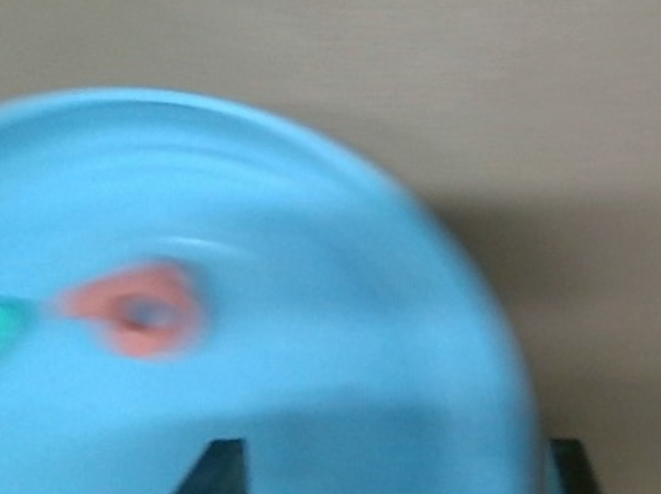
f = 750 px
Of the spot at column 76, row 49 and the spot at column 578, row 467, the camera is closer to the spot at column 578, row 467.
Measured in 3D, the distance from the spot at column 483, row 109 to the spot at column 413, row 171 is 26 mm.
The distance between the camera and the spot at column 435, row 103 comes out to 204 mm.
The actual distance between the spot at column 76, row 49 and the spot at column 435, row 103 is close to 99 mm.
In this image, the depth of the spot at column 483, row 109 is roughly 203 mm.
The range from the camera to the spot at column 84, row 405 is 220 mm.
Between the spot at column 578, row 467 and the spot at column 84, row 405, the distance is 139 mm.
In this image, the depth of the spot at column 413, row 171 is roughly 208 mm.
